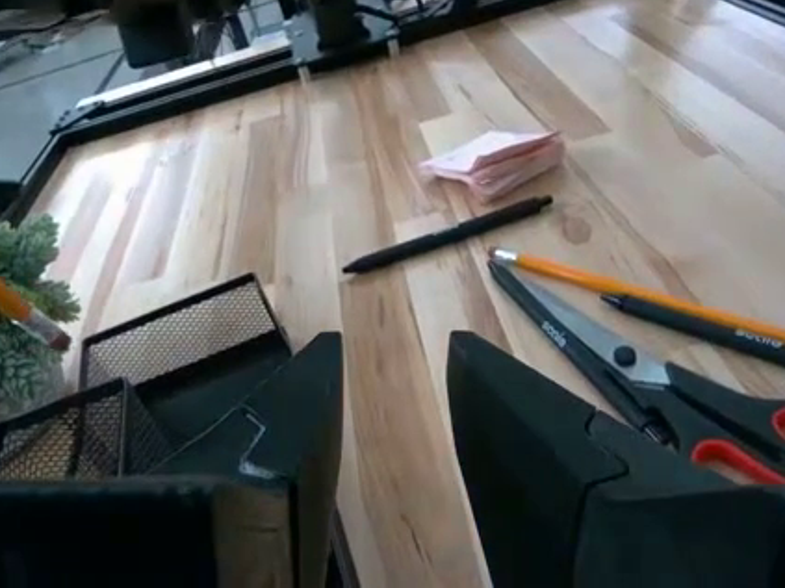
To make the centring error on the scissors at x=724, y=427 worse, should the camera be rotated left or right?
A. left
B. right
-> A. left
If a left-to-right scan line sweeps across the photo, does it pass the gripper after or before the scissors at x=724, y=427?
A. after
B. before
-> B. before
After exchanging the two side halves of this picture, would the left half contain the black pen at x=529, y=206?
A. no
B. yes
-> B. yes
